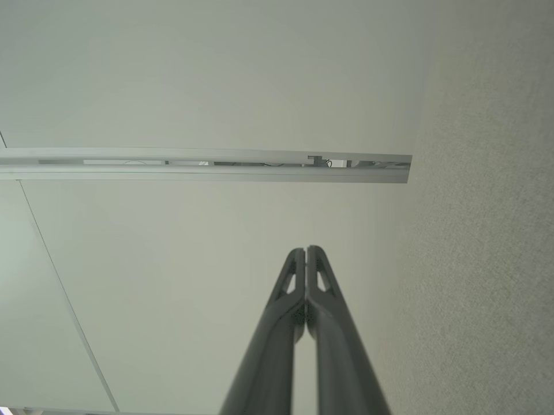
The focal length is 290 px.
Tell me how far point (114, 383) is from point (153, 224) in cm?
64.8

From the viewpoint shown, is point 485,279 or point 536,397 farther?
point 485,279

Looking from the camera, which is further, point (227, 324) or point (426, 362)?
point (227, 324)

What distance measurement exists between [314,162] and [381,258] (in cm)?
31.5

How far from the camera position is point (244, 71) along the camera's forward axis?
0.598m

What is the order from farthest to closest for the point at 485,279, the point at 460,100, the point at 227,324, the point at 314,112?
the point at 227,324, the point at 314,112, the point at 460,100, the point at 485,279

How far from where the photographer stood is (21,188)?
26.46 inches

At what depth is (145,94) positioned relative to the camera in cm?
62.8

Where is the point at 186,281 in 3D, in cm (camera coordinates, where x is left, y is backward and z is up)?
(24.1, -78.5, -19.9)

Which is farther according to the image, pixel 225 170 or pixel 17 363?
pixel 17 363

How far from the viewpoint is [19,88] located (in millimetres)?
649

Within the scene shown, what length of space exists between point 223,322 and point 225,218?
1.086 ft

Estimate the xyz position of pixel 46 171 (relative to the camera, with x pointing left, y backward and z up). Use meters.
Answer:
(0.501, -0.649, 0.079)

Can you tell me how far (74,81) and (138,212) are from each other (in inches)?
12.20

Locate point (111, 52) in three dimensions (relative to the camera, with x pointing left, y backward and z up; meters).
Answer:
(0.339, -0.600, 0.318)

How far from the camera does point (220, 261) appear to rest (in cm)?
76.3

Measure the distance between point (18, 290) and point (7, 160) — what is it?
35.0 cm

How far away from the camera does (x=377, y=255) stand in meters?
0.731

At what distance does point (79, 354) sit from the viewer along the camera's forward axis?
33.84 inches

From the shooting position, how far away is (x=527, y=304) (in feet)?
0.524

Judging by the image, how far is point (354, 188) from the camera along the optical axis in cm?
67.2

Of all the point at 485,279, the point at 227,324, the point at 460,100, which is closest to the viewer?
the point at 485,279

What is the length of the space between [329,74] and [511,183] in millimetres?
480
